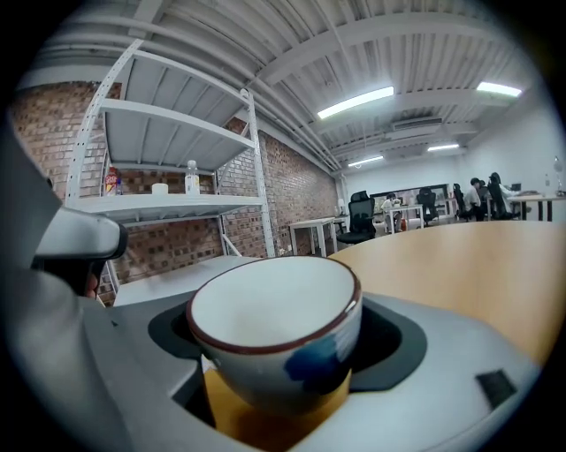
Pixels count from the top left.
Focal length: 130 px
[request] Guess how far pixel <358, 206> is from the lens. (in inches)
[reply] It's 77.0 in away.
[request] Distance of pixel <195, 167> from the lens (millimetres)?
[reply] The depth is 531 mm.
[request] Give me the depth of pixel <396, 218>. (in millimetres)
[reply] The depth is 2819 mm.
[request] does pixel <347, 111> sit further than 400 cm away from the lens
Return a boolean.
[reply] false
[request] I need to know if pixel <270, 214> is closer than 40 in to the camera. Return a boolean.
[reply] false
